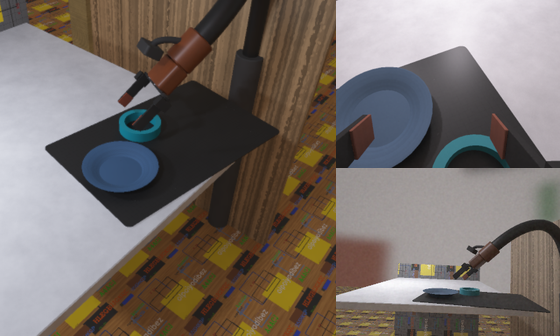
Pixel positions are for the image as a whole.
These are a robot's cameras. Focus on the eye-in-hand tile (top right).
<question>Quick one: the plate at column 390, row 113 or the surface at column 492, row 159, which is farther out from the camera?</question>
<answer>the plate at column 390, row 113</answer>
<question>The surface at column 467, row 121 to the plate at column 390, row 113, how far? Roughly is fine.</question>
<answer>5 in</answer>
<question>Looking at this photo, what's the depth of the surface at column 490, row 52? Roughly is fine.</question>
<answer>12 in</answer>
